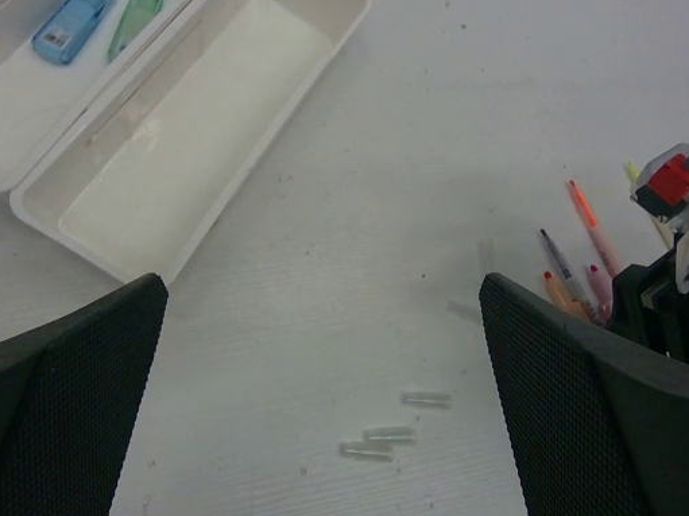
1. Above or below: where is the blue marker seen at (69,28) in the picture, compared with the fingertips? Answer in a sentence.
The blue marker seen at (69,28) appears above the fingertips in the picture.
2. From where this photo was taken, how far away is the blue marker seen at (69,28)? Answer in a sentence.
It's 35.9 centimeters away.
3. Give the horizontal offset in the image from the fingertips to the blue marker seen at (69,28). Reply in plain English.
18.0 centimeters to the left to line up with the blue marker seen at (69,28).
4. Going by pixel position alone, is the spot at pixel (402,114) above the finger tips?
Yes.
